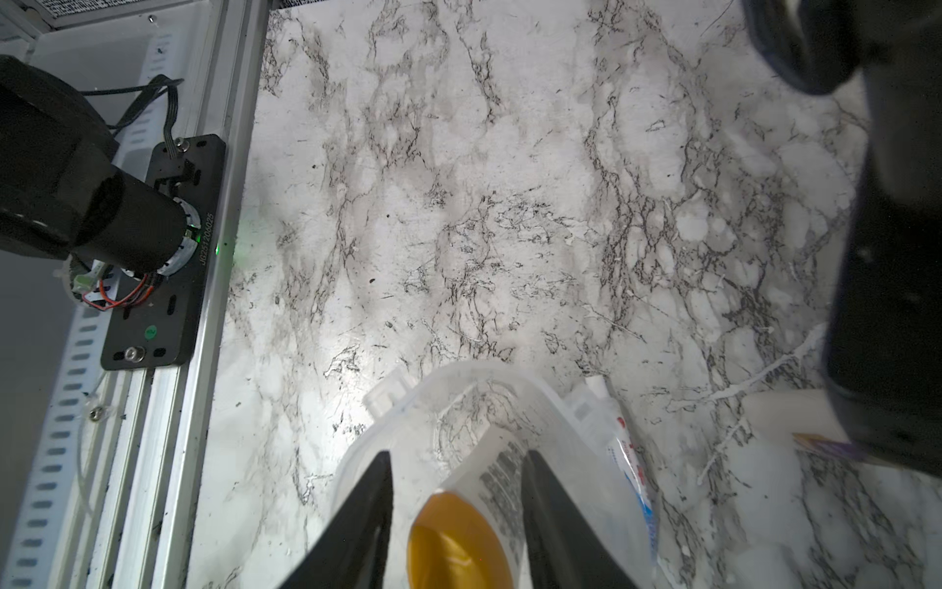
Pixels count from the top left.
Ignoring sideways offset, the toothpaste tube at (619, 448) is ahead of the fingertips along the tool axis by 3.0 in.
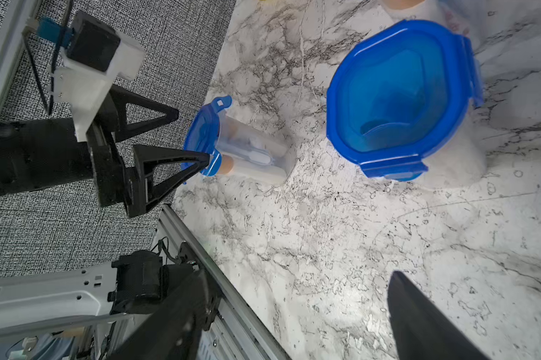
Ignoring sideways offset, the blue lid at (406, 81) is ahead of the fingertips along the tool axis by 3.1 in.
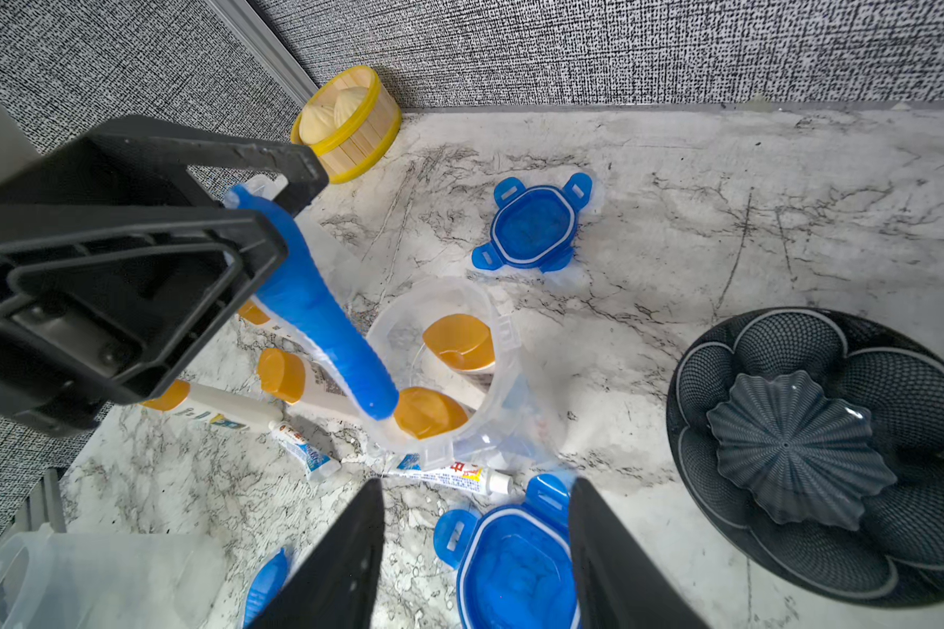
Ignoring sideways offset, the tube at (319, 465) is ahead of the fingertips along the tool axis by 6.5 in.
